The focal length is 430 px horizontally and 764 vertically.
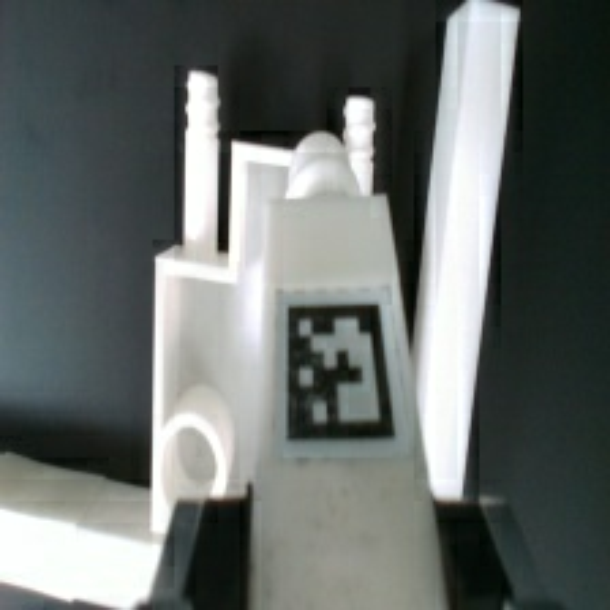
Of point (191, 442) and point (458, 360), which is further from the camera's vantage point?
point (191, 442)

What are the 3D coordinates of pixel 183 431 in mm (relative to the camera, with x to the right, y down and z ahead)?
(-64, 38, 220)

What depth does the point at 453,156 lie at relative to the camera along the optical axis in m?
0.183

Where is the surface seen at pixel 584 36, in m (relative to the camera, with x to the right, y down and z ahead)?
(0.132, -0.071, 0.206)

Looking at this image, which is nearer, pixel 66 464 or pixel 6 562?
pixel 6 562

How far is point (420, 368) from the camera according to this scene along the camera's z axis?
0.654ft

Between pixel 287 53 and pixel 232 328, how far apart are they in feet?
0.264

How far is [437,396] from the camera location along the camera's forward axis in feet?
0.638

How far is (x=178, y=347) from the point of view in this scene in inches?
8.51

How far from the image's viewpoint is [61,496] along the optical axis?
20.3 centimetres

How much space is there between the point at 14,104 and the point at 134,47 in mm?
60

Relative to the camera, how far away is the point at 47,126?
0.207 metres

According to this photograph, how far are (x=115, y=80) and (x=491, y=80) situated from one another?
170 millimetres

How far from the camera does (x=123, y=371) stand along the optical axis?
219mm

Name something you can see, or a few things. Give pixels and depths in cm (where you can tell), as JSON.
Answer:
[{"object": "bar", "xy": [341, 382]}, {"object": "long white side rail", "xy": [469, 219], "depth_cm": 18.4}, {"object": "chunky white plate", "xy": [219, 300], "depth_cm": 21.6}]

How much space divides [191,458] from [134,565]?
0.038 metres

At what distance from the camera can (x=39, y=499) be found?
7.86 inches
